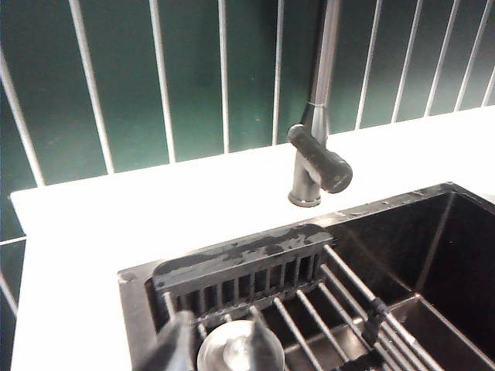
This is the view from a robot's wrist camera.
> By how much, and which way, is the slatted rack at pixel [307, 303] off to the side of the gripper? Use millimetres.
Right: 71 millimetres
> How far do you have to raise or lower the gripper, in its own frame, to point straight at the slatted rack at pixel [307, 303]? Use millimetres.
Down: 250 millimetres
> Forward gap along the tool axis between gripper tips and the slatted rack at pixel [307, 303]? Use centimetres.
23.9 centimetres
